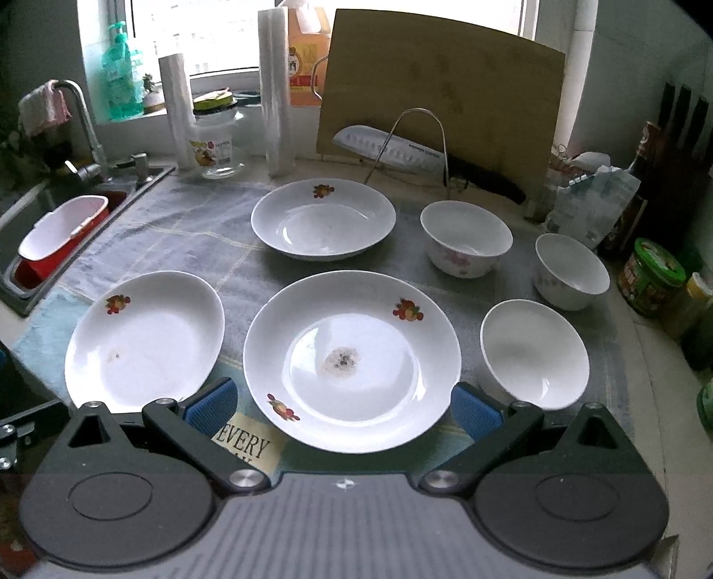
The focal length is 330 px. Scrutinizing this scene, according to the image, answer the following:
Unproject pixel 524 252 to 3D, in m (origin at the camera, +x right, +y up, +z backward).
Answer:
(0.245, 0.069, -0.406)

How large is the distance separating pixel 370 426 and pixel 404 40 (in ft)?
1.578

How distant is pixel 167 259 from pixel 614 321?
1.892 feet

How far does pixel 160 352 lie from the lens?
0.922ft

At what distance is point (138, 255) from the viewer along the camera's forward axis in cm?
38.7

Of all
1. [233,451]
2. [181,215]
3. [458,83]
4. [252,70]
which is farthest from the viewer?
[252,70]

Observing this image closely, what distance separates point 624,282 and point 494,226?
0.232 metres

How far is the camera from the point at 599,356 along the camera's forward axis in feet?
0.954

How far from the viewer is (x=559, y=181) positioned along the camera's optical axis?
0.412 metres

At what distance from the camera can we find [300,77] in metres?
0.469

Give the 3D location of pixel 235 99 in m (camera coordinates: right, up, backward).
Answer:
(-0.192, 0.355, -0.478)

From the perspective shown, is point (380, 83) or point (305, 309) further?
point (380, 83)

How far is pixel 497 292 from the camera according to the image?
0.353 meters

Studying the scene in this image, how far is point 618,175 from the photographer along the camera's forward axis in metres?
0.323

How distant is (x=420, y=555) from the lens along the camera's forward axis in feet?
0.120

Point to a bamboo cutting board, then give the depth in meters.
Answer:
(441,98), 0.385 meters

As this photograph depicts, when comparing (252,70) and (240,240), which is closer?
(240,240)

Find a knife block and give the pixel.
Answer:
(678, 147)

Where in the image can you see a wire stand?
(444,150)

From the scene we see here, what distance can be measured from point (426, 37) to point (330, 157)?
285mm
